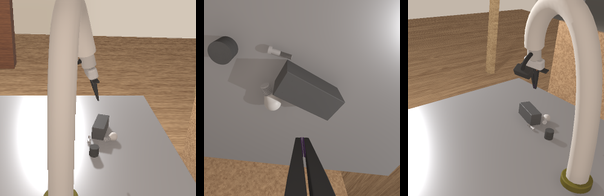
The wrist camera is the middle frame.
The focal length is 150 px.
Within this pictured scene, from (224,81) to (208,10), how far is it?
0.104m

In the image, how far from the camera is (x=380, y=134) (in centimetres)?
34.6

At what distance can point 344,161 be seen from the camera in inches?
15.66

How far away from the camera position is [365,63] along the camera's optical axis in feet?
0.812

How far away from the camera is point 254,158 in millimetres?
366

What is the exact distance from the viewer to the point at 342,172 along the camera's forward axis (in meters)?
1.848

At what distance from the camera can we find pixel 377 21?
0.704 ft

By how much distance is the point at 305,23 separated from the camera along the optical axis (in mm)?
207

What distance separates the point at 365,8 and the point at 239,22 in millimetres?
169

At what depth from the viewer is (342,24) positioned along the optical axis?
21.2 cm

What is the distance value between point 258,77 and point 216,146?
21.3cm

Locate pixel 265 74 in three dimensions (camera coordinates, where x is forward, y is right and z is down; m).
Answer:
(0.244, -0.061, -0.039)

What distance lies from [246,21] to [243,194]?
58.9 cm

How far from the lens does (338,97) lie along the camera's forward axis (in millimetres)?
233

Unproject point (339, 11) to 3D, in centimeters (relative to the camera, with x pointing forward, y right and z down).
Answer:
(20.3, 4.9, -11.5)

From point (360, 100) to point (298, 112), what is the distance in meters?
0.120

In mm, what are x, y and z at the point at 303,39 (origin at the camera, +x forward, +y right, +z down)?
(219, 2, -85)
